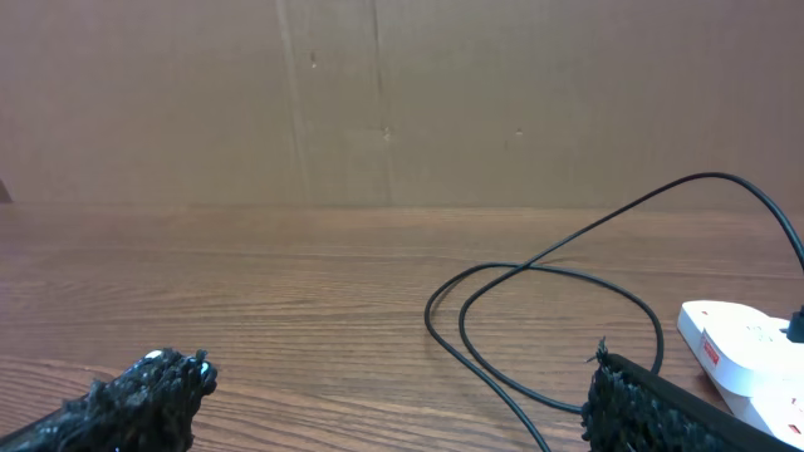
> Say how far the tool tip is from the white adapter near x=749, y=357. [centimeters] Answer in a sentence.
From the end effector fingertips to the white adapter near x=749, y=357 it is 27.6 centimeters.
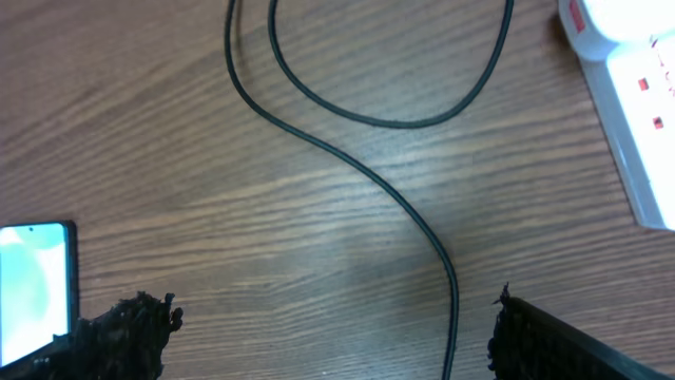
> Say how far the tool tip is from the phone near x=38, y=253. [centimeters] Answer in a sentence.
From the end effector fingertips to the phone near x=38, y=253 it is 31.6 centimeters.
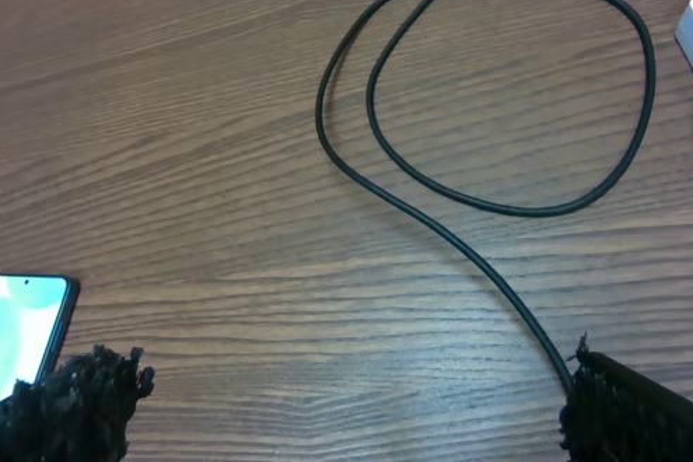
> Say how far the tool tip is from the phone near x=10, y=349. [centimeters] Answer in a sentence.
From the end effector fingertips to the phone near x=10, y=349 it is 29.7 centimeters.
